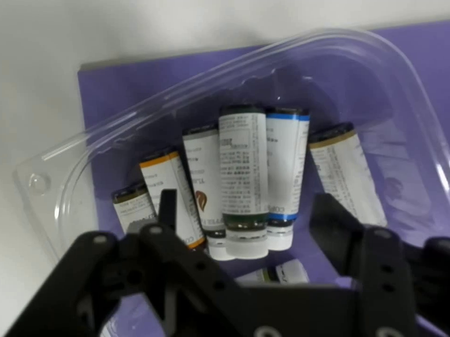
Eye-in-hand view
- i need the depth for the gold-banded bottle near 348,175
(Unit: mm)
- 175 millimeters
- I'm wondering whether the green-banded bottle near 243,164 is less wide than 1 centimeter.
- no
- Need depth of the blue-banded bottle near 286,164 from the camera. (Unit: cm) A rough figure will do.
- 18 centimeters
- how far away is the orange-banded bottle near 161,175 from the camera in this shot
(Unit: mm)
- 193 millimeters
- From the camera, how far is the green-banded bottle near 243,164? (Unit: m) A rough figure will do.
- 0.18 meters
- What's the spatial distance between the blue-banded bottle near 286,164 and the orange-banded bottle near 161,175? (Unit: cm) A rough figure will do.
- 7 centimeters
